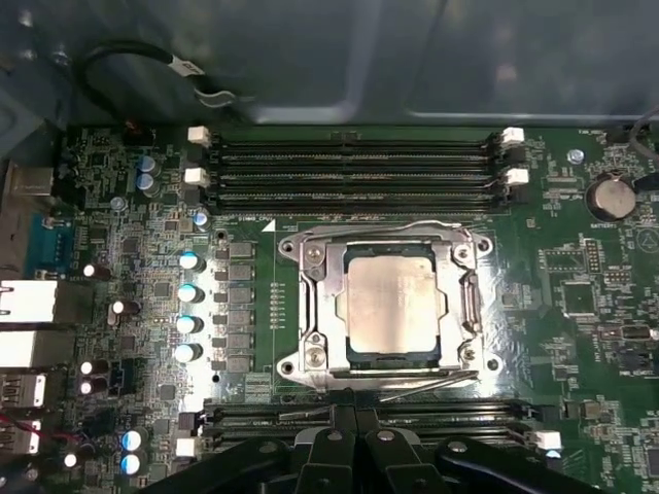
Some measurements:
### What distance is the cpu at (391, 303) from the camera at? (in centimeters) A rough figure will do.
19 centimeters

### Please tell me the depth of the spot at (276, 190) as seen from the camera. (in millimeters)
201 millimeters

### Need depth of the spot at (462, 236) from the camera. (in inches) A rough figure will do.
8 inches

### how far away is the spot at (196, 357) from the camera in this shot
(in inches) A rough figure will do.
7 inches

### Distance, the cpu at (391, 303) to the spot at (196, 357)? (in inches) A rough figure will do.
4 inches

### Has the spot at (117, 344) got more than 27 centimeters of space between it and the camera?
No

